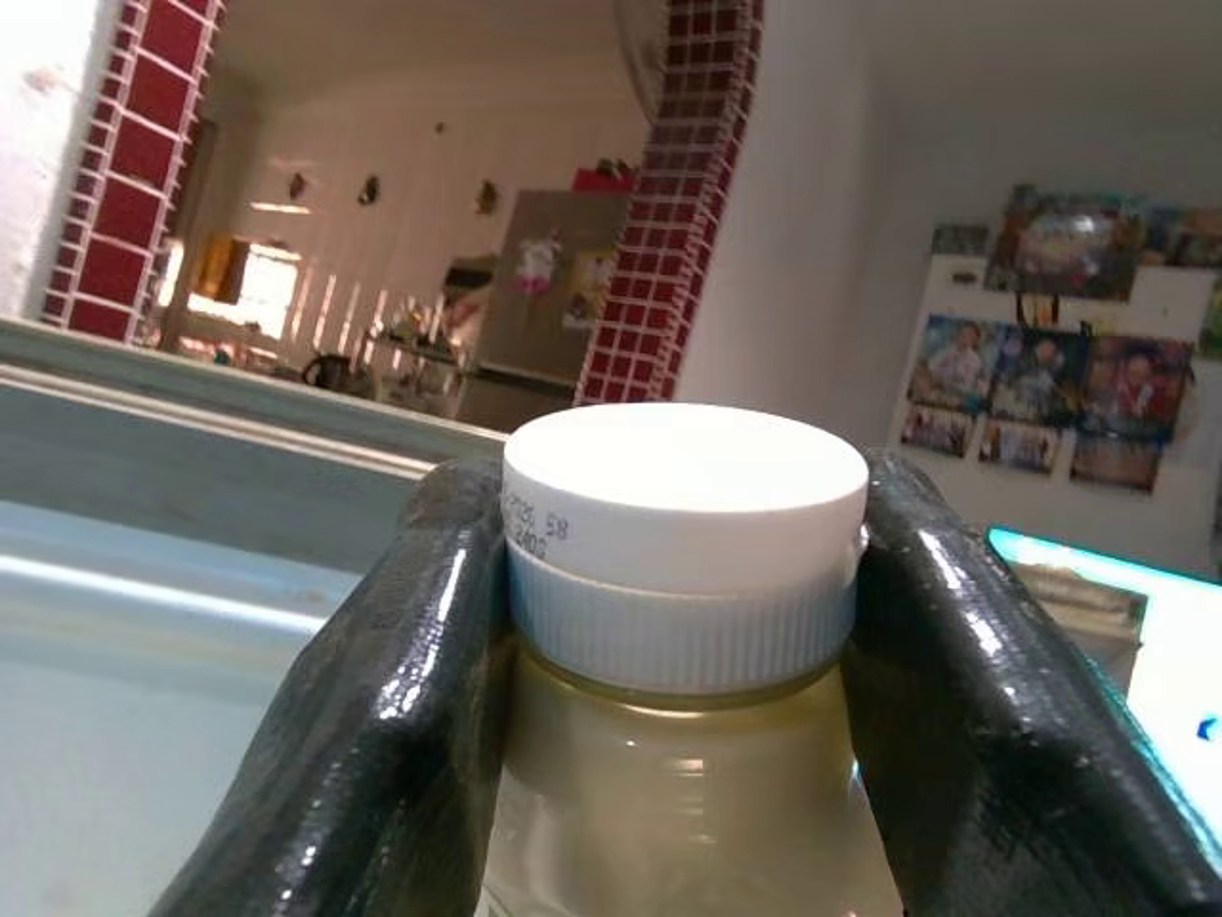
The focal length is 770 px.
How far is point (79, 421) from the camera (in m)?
0.160
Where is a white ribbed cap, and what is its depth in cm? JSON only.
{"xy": [684, 535], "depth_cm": 6.4}
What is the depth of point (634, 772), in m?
0.071
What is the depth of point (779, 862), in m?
0.074
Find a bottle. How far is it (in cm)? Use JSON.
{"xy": [680, 774], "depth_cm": 7.0}
